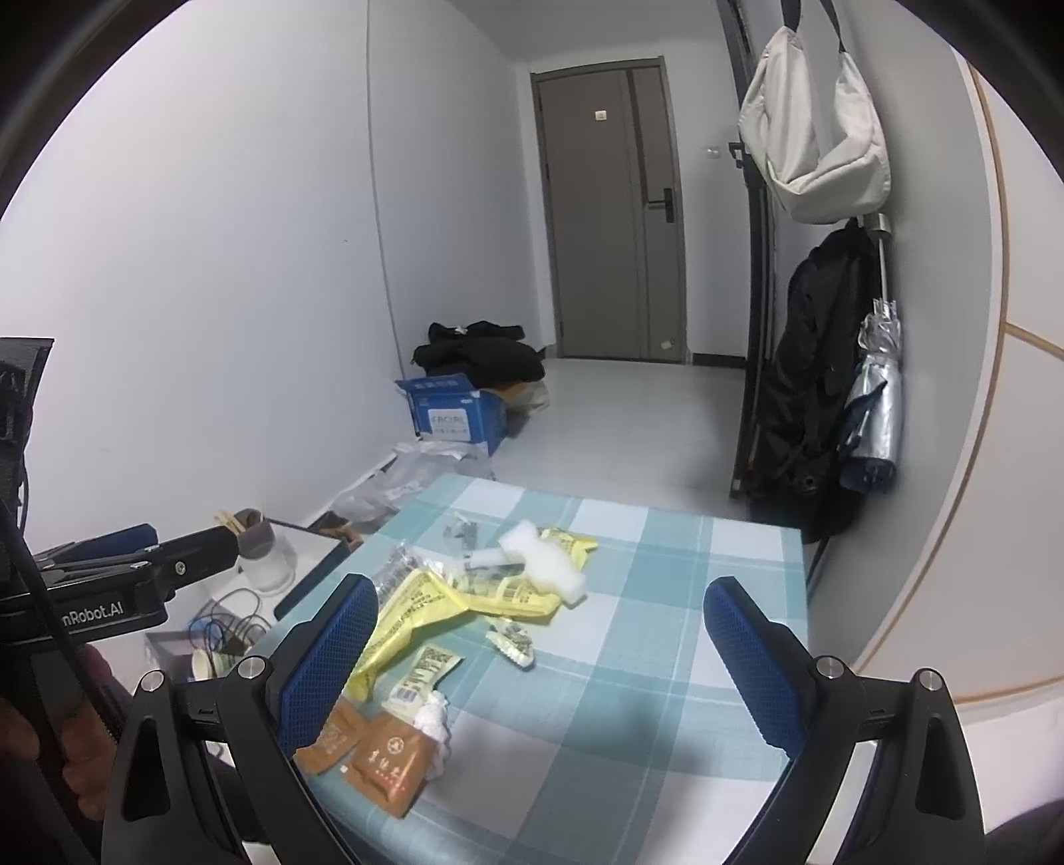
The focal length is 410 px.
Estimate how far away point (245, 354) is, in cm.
78.4
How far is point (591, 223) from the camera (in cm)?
213.2
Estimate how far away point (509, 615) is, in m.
0.313
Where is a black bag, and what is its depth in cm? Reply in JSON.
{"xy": [792, 484], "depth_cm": 44.3}
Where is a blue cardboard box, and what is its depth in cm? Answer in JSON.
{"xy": [449, 410], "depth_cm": 137.8}
